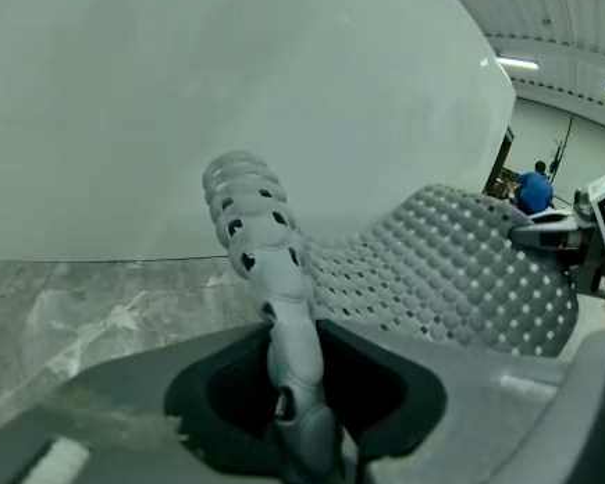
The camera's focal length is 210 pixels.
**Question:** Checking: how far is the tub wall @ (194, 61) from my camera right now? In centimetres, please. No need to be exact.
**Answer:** 15

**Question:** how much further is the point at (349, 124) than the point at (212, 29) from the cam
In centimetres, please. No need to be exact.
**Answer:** 14

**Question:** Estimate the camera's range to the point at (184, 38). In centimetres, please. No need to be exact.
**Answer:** 13

